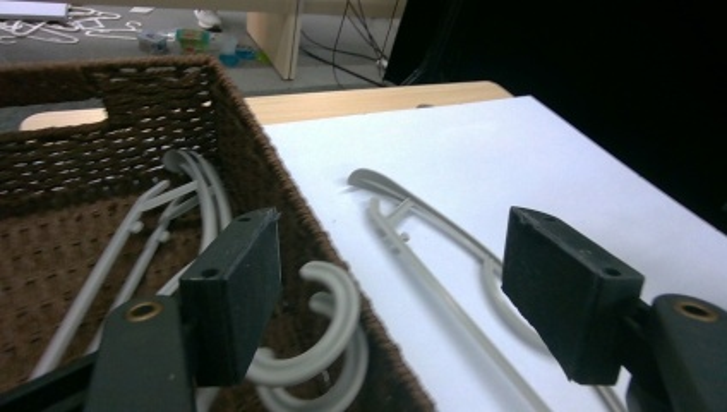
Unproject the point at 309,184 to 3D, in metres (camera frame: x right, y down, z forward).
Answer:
(-0.061, -0.024, 0.416)

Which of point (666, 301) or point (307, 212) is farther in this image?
point (307, 212)

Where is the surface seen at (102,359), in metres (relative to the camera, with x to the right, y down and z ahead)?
(-0.038, 0.022, 0.053)

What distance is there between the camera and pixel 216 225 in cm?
31.0

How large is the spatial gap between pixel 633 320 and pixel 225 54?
2108 millimetres

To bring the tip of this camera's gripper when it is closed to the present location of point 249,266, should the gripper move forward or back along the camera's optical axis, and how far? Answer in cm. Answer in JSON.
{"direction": "back", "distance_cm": 3.5}

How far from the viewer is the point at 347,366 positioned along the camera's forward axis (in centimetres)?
18.0

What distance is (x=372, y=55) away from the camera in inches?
79.85

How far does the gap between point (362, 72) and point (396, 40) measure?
42.5 cm

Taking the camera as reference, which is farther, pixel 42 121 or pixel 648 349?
pixel 42 121

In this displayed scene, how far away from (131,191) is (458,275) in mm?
322

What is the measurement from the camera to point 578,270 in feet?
0.241

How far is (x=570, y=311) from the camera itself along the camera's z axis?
7.6cm

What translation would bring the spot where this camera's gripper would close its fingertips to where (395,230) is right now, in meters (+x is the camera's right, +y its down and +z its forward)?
(0.024, 0.018, 0.282)

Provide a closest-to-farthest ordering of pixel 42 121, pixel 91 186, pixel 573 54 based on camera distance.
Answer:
1. pixel 91 186
2. pixel 42 121
3. pixel 573 54

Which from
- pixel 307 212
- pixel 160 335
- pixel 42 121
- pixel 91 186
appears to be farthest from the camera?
pixel 42 121

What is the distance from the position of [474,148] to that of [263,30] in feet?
5.714

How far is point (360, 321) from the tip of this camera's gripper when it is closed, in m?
0.091

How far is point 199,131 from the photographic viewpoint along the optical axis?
13.80 inches

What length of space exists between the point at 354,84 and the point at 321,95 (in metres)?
1.385

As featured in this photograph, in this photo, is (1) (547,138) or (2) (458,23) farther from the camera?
(2) (458,23)

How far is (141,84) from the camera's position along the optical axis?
29.7 cm

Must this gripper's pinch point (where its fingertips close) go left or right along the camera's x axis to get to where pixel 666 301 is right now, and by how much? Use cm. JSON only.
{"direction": "right", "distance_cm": 4.3}

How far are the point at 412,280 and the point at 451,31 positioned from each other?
1355 mm

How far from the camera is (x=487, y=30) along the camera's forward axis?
137.1 centimetres

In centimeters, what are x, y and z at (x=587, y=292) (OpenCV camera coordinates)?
(4.3, 1.6, 7.1)

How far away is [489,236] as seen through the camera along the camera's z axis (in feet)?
1.407
